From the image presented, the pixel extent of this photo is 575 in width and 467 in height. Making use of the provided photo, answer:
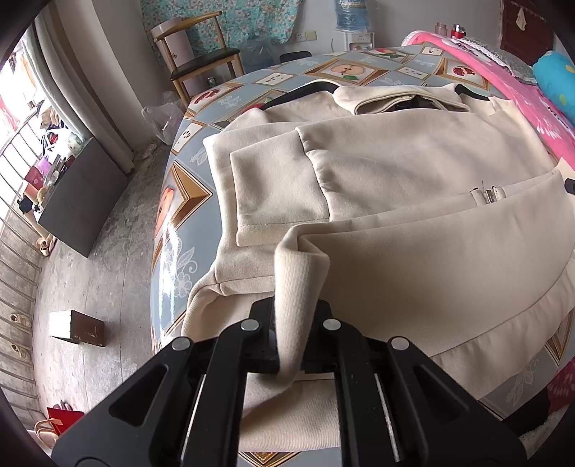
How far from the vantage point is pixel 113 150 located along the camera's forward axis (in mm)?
964

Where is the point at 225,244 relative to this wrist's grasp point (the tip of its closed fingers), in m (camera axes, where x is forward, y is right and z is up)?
(0.025, -0.046, 0.024)

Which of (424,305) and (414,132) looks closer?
(424,305)

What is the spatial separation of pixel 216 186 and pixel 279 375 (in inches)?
6.85

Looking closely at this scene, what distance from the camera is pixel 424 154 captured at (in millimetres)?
182

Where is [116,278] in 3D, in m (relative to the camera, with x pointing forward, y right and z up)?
(0.762, -0.787, -0.227)

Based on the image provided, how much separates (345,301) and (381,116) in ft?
0.644

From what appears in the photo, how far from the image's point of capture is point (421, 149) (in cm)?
18.7

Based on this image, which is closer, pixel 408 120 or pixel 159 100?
pixel 408 120

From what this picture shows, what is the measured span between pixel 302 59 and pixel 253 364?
57.3cm

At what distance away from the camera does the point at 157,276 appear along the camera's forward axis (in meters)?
0.187

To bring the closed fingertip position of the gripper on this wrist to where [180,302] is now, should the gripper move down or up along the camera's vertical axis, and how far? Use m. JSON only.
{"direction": "down", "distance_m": 0.025}

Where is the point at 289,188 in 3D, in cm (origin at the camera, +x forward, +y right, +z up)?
(17.2, 0.0, 3.2)

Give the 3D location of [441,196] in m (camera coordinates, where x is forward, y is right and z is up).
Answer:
(0.153, 0.128, 0.028)

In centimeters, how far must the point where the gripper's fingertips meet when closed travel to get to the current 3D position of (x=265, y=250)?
3.1

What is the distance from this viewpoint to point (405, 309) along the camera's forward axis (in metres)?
0.115

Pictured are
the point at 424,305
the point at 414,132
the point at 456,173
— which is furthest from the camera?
the point at 414,132

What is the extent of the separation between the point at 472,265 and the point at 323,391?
0.137 meters

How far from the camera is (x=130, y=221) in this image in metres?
0.920

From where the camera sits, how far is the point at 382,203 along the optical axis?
155 mm

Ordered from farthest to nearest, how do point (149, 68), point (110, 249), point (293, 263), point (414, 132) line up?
1. point (149, 68)
2. point (110, 249)
3. point (414, 132)
4. point (293, 263)

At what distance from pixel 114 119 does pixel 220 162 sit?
1.600 m

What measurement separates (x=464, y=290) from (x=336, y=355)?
12.0cm

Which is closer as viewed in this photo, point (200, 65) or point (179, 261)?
point (179, 261)

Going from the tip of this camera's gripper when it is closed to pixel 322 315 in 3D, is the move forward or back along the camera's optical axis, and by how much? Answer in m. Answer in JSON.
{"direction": "back", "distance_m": 0.038}

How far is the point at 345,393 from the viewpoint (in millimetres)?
50

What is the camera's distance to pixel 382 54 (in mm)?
391
